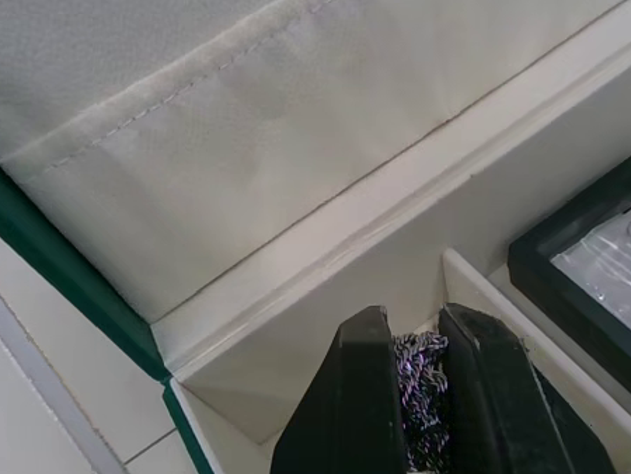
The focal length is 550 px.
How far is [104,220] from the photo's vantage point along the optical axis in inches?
5.25

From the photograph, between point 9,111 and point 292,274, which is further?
point 292,274

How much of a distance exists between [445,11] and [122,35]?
8.1 centimetres

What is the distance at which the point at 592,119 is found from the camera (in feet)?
0.51

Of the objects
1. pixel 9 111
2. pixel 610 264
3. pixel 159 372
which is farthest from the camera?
pixel 610 264

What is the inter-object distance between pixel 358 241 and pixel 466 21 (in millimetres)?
68

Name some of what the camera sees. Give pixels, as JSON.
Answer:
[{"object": "silver chain", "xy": [424, 404]}]

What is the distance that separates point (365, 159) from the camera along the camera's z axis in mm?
158

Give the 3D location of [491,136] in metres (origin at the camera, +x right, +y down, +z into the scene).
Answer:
(0.049, -0.028, 0.152)

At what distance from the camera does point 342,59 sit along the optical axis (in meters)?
0.14

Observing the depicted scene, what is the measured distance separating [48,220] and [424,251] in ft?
0.31

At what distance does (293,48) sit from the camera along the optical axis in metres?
0.14

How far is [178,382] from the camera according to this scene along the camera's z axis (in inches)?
5.36

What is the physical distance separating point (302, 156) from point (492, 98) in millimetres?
62

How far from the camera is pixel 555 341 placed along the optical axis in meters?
0.16

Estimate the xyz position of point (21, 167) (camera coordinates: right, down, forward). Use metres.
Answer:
(-0.061, -0.014, 0.122)

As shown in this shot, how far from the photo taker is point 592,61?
15.8 cm
